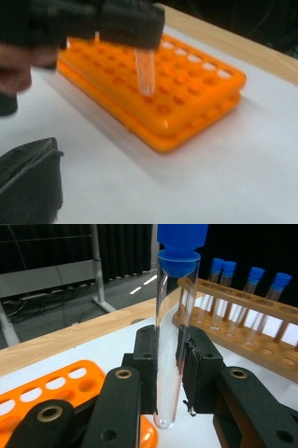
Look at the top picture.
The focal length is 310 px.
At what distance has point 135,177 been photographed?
0.933ft

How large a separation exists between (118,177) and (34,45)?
145 mm

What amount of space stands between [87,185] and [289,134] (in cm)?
21.2

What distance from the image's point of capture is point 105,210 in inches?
10.16

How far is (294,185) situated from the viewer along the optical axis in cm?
26.2

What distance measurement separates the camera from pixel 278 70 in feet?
1.47

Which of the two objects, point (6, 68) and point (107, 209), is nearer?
point (6, 68)

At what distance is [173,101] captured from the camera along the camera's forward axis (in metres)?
0.30

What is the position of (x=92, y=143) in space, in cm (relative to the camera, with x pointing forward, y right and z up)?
(32.3, -5.7, -3.3)

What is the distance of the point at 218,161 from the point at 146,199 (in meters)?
0.08

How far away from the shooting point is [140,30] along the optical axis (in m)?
0.20

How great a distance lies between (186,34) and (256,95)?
23.2cm

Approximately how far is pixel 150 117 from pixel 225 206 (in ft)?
0.34

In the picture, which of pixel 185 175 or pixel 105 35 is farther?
pixel 185 175

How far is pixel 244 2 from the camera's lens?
1485 millimetres

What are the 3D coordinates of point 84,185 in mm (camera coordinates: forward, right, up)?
(281, -58, -68)

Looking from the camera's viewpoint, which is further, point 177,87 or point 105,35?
point 177,87

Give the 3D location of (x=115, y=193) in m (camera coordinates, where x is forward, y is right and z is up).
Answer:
(0.271, -0.029, -0.073)

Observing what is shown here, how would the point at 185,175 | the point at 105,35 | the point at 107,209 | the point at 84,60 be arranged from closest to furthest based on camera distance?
the point at 105,35 → the point at 107,209 → the point at 185,175 → the point at 84,60

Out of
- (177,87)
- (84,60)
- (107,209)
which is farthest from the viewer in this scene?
(84,60)

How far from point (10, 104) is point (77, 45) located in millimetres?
162

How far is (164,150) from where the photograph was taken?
288mm

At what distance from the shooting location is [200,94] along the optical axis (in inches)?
12.02
